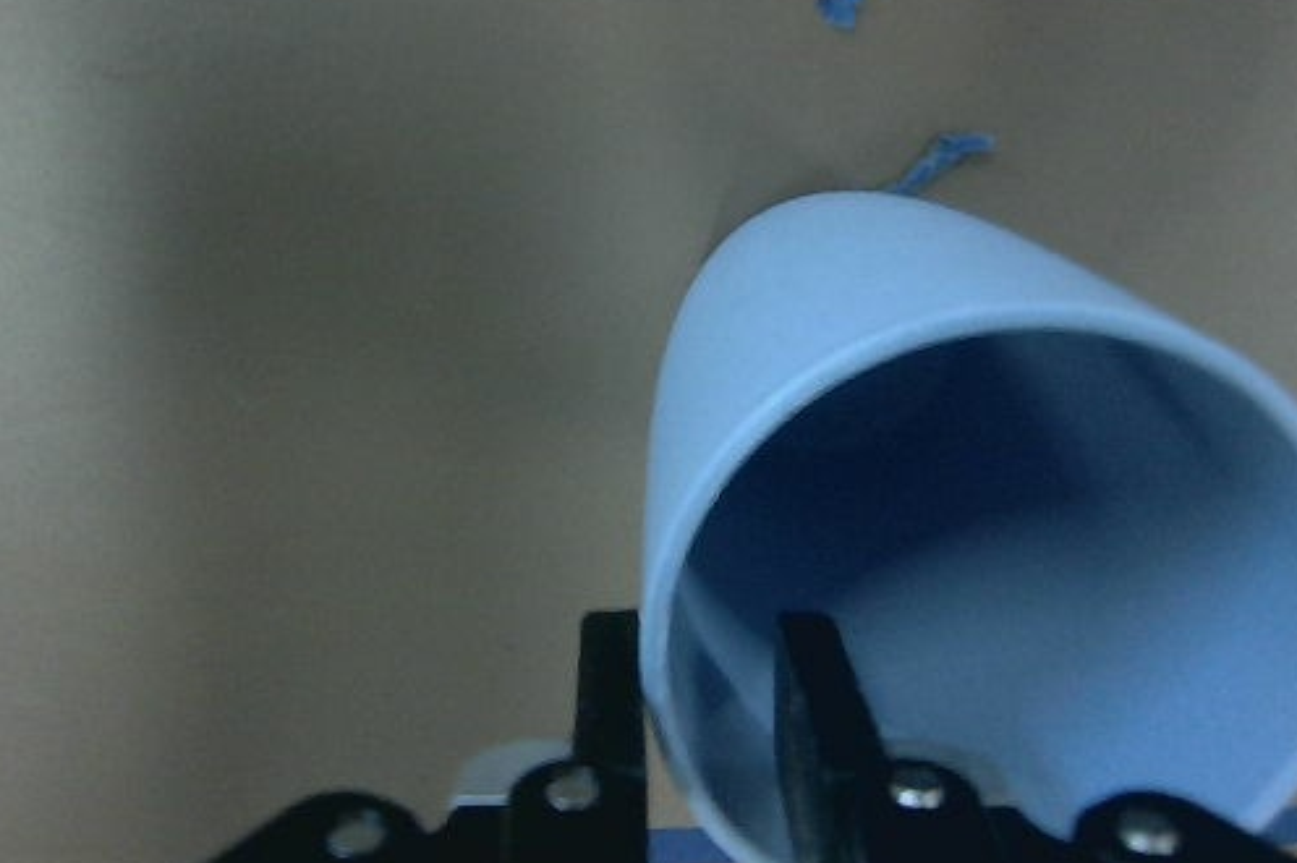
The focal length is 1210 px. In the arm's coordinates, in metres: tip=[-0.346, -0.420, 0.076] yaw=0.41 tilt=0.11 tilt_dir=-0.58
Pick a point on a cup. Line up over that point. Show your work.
Cup: at (1078, 540)
Where the gripper would land: (705, 693)
Offset right in the picture ≈ 0.060 m
Offset up in the picture ≈ 0.009 m
Picture right, in the arm's axes = (cos(yaw), sin(yaw)) = (cos(0.41), sin(0.41)) = (0.917, 0.399)
Picture up, in the arm's axes = (-sin(yaw), cos(yaw)) = (-0.399, 0.917)
Move = offset right · picture right + offset up · picture up = 0.060 · (0.917, 0.399) + 0.009 · (-0.399, 0.917) = (0.051, 0.032) m
Goal = tip + move = (-0.346, -0.420) + (0.051, 0.032) = (-0.295, -0.388) m
Length of the move = √(0.051² + 0.032²) = 0.060 m
Lined up before the move (within 0.02 m)? 0.060 ≥ 0.02, so no
